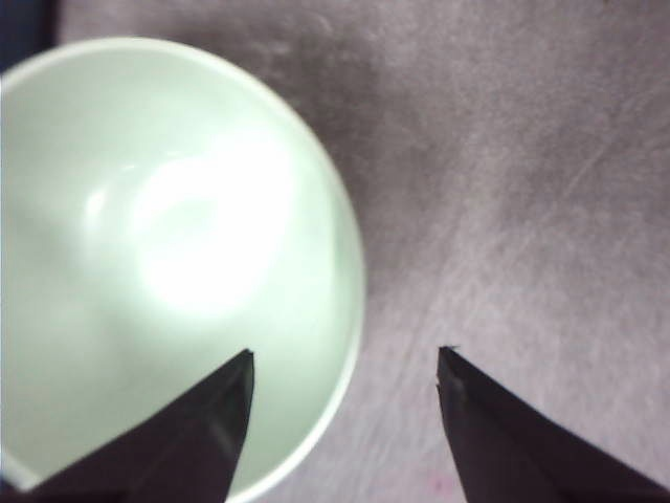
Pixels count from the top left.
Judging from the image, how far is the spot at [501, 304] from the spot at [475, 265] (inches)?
Roughly 0.7 inches

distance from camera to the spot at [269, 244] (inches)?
Roughly 7.2 inches

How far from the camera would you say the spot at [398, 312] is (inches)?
Roughly 7.0 inches

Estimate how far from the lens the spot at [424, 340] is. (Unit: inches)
Roughly 7.0 inches

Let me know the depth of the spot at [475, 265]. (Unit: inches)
Roughly 6.8 inches

